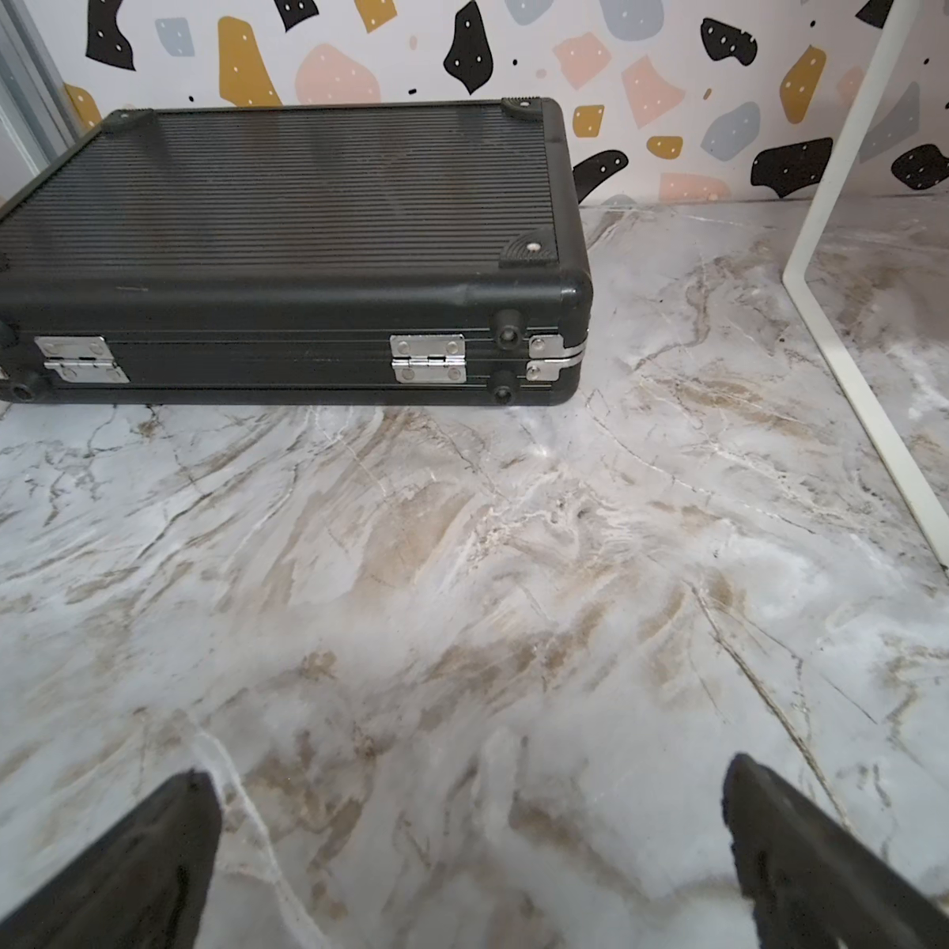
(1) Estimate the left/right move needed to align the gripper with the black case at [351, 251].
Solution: left: 52 mm
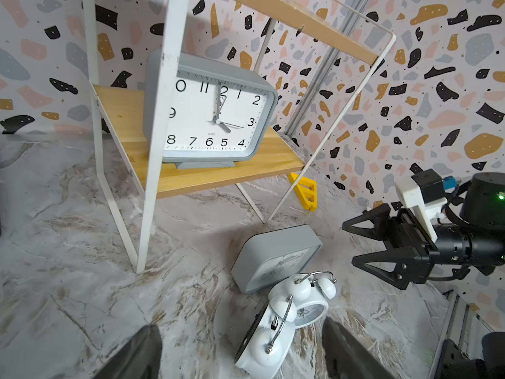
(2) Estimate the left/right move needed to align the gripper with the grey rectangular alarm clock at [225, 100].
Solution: left: 19 mm
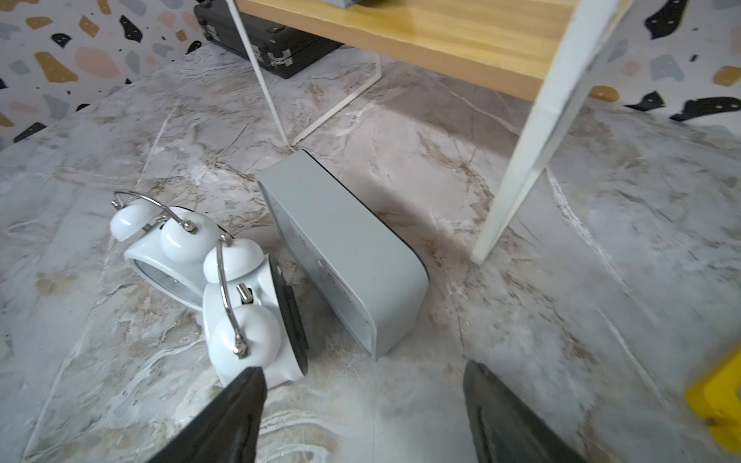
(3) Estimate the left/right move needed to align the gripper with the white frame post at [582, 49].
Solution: right: 84 mm
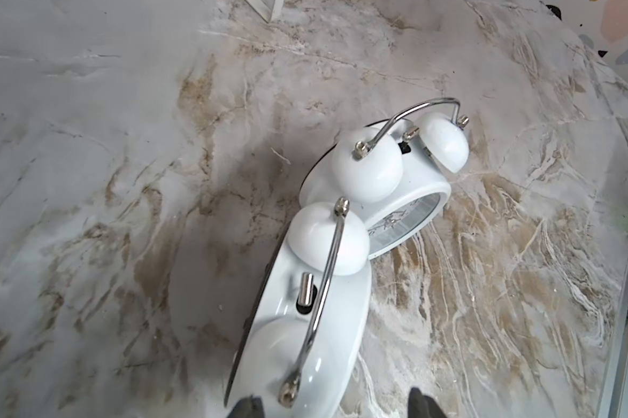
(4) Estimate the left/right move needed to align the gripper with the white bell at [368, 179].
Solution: right: 14 mm
